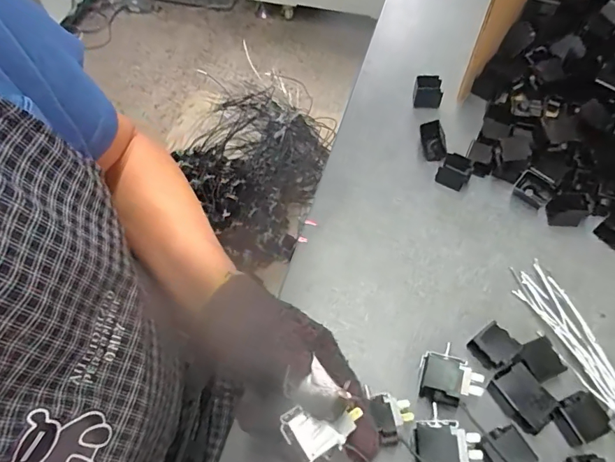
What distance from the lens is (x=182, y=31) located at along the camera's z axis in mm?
2068

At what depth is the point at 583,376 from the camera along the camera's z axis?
432 mm

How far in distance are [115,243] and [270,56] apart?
177.9cm

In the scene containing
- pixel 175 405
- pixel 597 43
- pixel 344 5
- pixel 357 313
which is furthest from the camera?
pixel 344 5

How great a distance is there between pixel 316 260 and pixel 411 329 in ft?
0.454

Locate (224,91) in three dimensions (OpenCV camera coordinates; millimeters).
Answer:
(-326, -549, 1734)

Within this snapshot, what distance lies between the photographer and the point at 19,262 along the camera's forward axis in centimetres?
23.3

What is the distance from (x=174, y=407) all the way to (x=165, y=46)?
2014mm

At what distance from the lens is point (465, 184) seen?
0.570 m

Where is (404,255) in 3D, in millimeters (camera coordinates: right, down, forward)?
(118, 30, 538)

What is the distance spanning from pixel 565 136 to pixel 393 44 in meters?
0.315

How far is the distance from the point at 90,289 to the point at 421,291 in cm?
35.7

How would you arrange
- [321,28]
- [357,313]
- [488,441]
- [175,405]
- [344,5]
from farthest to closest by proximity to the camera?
[321,28] > [344,5] > [357,313] > [488,441] > [175,405]

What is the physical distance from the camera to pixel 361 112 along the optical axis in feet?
2.142

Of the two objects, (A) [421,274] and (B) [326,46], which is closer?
(A) [421,274]

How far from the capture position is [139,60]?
2021mm

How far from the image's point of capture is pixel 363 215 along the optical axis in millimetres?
569

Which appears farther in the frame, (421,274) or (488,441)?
(421,274)

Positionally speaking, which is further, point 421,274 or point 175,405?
point 421,274

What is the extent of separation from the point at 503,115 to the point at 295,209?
2.986 ft

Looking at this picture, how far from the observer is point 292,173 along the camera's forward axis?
4.484 ft

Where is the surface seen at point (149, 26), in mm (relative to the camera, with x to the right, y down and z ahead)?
(-763, -986, 2129)

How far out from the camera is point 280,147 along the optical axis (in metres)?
1.364
